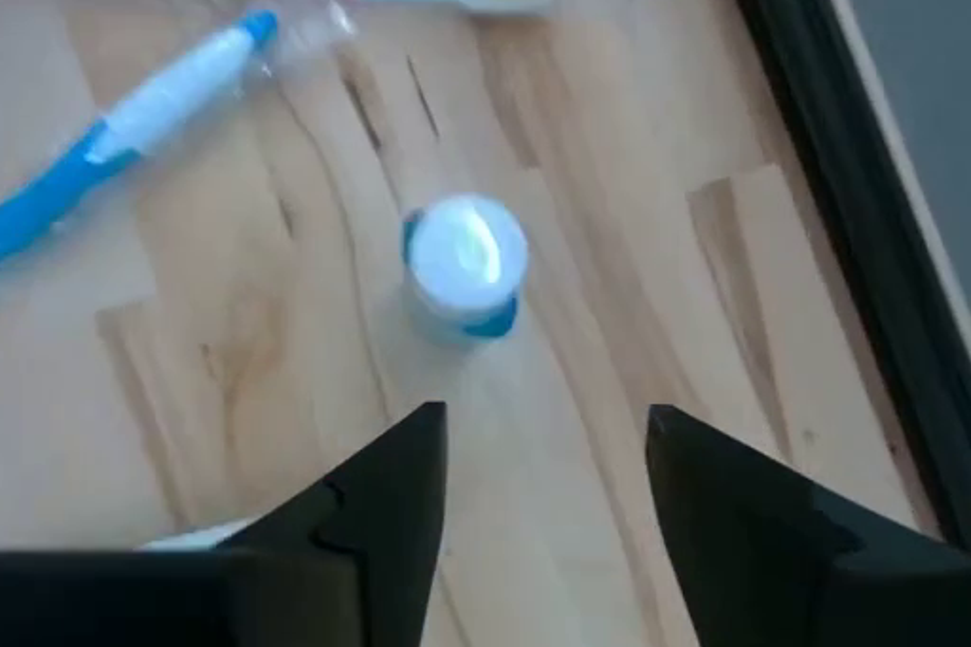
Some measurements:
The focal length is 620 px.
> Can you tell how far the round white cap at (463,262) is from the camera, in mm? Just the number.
116
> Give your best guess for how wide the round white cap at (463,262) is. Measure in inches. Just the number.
0.9
